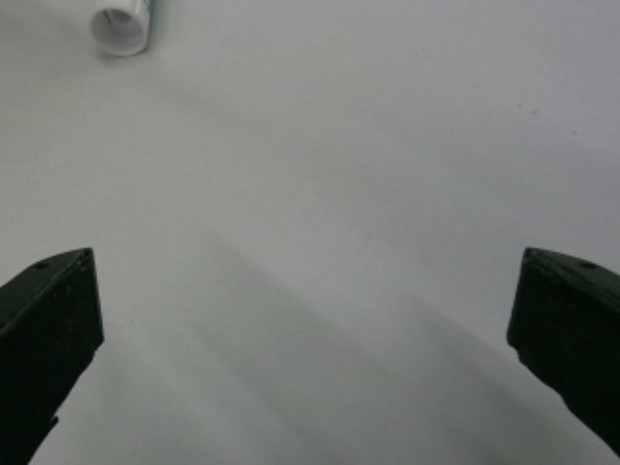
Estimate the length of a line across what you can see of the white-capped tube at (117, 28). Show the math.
Physical size ≈ 2.4 cm
Edge pixels: (92, 28), (148, 28)
Size in pixels = 148 − 92 = 56 px
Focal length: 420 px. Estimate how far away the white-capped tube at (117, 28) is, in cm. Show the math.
Distance from the camera = focal length × physical size ÷ size in pixels = 420 × 2.4 ÷ 56 = 18.0 cm
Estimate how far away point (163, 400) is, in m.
0.12
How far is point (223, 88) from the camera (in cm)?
17.9
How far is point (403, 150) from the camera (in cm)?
15.1
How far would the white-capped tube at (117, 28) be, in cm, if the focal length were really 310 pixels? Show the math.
Distance from the camera = focal length × physical size ÷ size in pixels = 310 × 2.4 ÷ 56 = 13.3 cm
